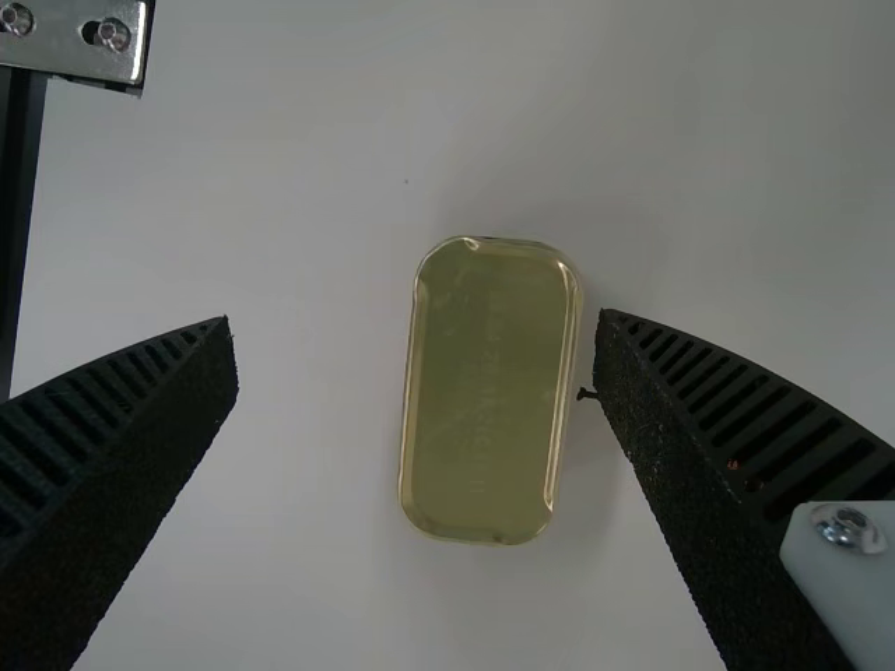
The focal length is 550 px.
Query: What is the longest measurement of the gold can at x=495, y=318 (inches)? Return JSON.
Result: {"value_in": 3.8}
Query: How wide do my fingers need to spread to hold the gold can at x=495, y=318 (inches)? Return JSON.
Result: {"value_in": 2.0}
